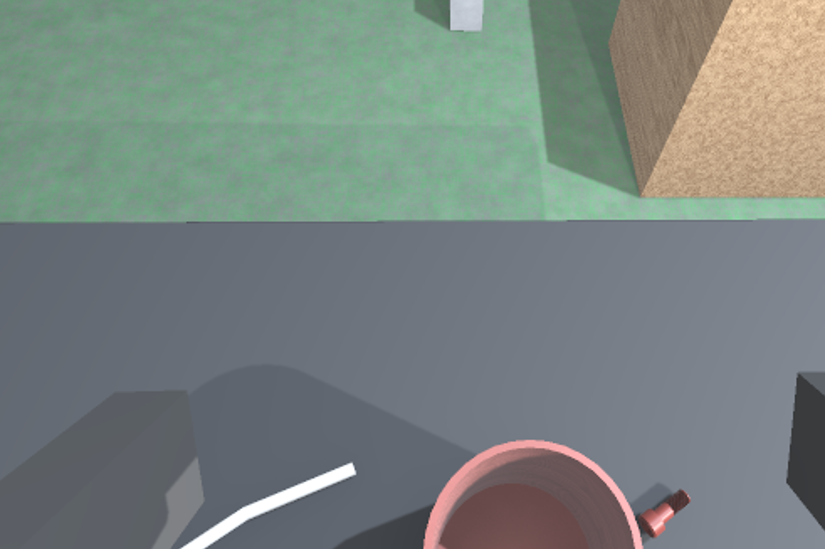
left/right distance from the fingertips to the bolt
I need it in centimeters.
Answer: 8.6 cm right
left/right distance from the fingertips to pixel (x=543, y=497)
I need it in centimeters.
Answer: 2.7 cm right
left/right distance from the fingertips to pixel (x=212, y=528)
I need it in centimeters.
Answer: 13.4 cm left
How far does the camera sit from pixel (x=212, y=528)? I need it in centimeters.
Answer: 29.3 cm
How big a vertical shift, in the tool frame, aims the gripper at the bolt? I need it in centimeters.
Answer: 15.1 cm down
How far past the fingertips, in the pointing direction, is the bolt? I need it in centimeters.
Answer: 18.3 cm
